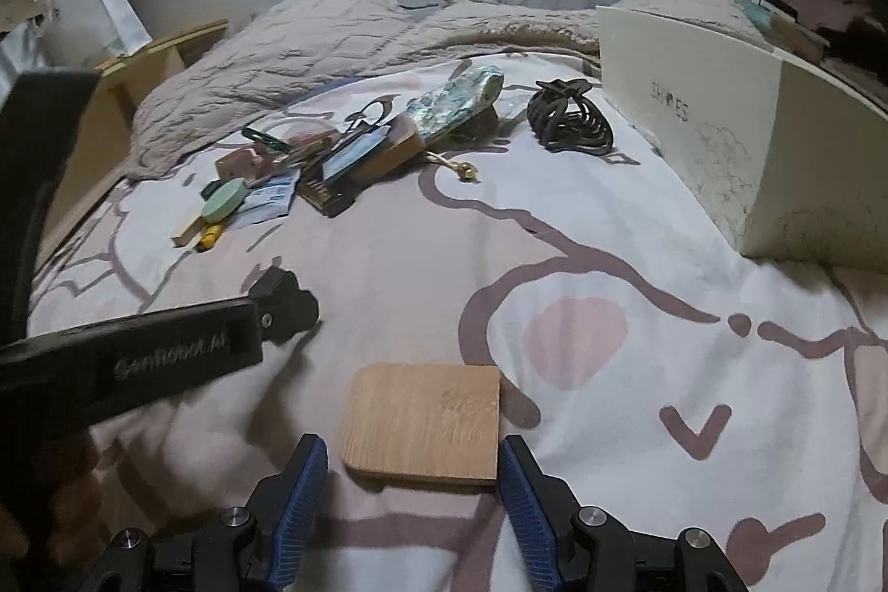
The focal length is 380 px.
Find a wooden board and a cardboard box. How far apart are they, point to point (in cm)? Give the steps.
Wooden board: pixel (411, 422), depth ≈ 12.0 cm
Cardboard box: pixel (681, 83), depth ≈ 15.7 cm
Gap in the image plane ≈ 26.7 cm
Depth gap = 15.7 − 12.0 = 3.7 cm
Distance = √(gap in the image plane² + depth gap²) = √(26.7² + 3.7²) = 27.0 cm
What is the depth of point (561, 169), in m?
0.22
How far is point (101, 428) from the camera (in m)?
0.16
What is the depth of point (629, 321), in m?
0.14
